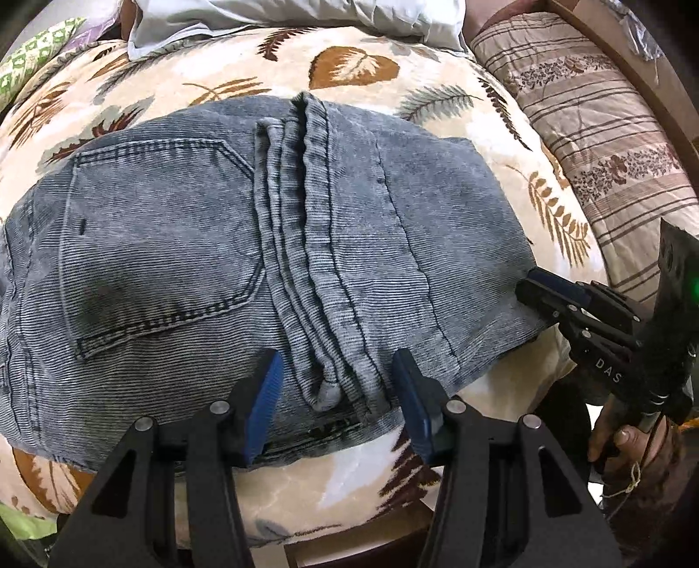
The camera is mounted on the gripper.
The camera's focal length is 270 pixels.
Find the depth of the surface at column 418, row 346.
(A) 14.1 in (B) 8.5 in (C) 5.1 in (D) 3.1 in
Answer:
(C) 5.1 in
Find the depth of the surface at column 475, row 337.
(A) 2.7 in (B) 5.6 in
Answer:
(B) 5.6 in
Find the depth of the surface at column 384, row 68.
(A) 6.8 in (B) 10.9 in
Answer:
(B) 10.9 in
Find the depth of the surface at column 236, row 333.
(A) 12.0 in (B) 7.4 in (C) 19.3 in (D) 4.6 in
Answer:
(D) 4.6 in
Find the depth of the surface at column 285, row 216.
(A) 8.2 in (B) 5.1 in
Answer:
(B) 5.1 in
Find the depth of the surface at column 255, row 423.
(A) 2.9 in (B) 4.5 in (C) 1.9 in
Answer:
(A) 2.9 in
